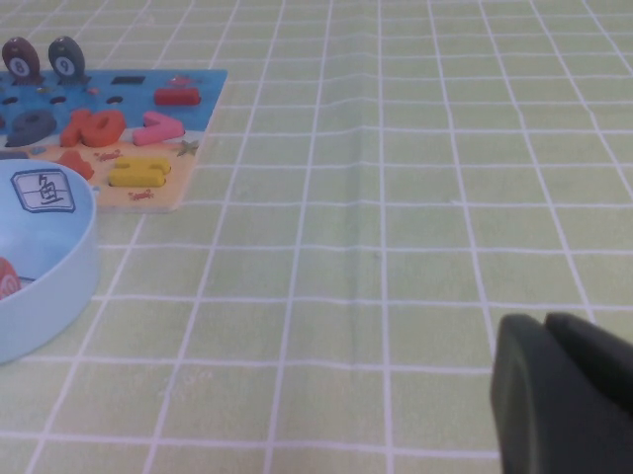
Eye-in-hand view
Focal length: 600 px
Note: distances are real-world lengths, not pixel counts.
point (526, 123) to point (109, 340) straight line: 0.30 m
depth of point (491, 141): 0.40 m
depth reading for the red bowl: not in frame
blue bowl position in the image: (49, 297)
